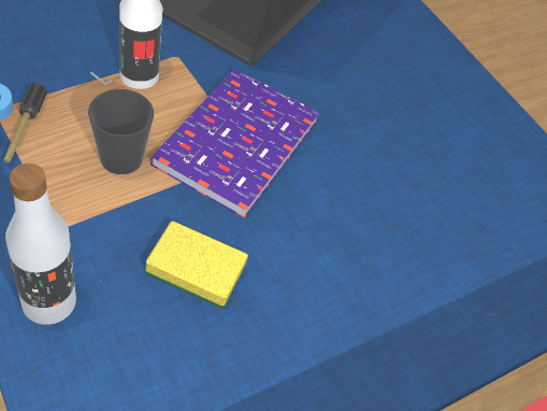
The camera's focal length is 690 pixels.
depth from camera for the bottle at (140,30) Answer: 36.2 inches.
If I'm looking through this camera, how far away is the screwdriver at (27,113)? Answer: 36.3 inches.
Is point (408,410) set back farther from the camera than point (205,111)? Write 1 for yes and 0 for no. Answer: 0
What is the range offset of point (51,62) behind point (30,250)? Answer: 13.8 inches.
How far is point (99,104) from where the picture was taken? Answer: 34.4 inches.
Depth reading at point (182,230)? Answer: 33.2 inches.
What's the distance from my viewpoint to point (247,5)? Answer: 44.9 inches.
